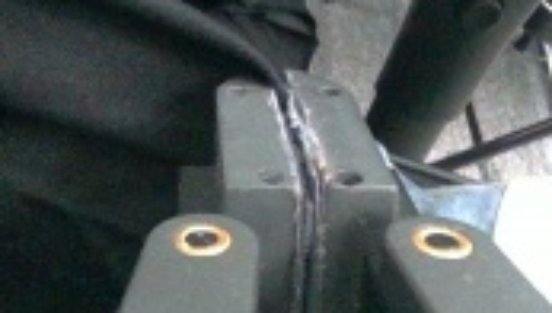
[INFO] farther one between pixel (298, 209) and pixel (502, 1): pixel (502, 1)
[INFO] estimated depth of pixel (445, 30): 427mm
[INFO] pixel (186, 68) → pixel (352, 164) length: 87mm
[INFO] nearer item, pixel (352, 164) vs pixel (186, 68): pixel (352, 164)
[INFO] pixel (438, 33) vs pixel (378, 39) closest: pixel (438, 33)
